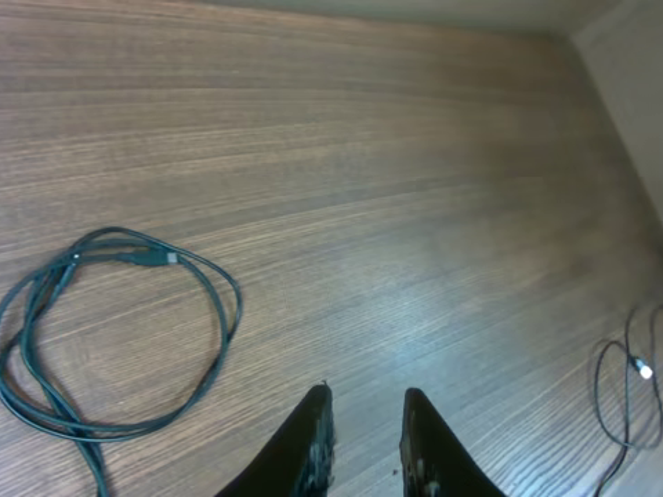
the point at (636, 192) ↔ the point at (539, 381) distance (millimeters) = 490
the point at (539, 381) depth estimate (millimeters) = 504
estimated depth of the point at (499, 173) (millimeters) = 591
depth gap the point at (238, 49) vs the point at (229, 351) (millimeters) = 95
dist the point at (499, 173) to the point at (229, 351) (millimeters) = 427
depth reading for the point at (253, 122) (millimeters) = 434
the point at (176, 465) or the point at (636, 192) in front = point at (176, 465)
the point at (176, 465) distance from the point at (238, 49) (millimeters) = 374
